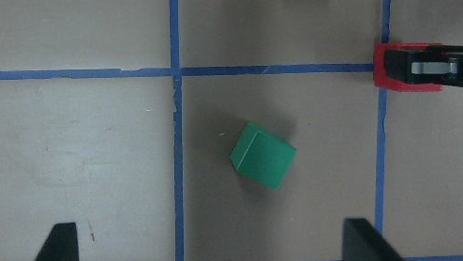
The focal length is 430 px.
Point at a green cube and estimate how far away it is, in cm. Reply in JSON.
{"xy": [262, 157], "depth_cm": 45.9}
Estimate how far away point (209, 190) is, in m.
0.512
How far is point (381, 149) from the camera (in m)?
0.513
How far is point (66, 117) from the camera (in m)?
0.499
